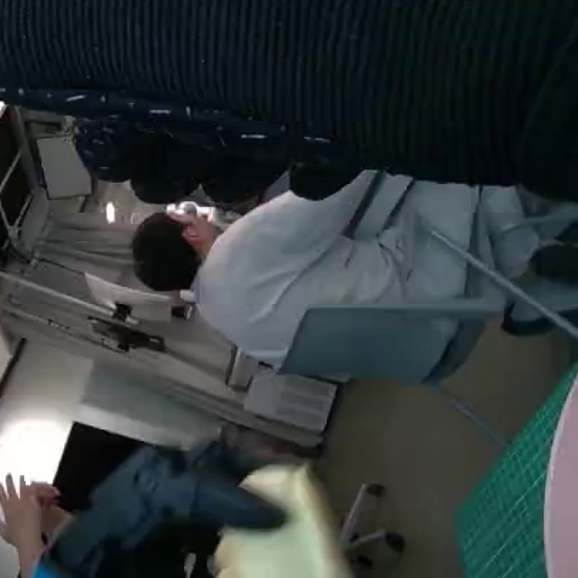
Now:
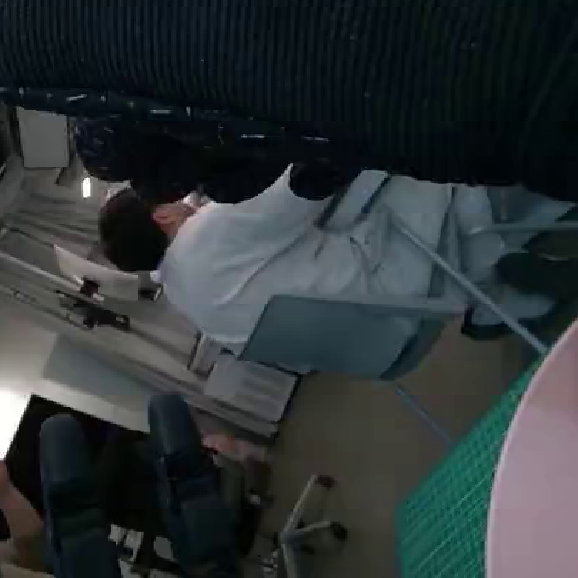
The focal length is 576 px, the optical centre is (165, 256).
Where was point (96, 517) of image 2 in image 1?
moved
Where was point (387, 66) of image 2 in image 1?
on the gripper
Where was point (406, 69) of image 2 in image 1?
on the gripper
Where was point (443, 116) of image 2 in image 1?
on the gripper
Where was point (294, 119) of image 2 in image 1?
on the gripper
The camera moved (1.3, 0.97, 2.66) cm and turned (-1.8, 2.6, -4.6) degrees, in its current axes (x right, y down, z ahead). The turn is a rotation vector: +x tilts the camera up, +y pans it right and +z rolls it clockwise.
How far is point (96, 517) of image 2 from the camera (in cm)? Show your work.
Same point in image 1: it moved, so can't triangulate
Depth by eye ≈ 13.5 cm
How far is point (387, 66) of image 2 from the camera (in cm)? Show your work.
Same point in image 1: it moves with the camera, so can't triangulate
Depth by eye ≈ 7.3 cm
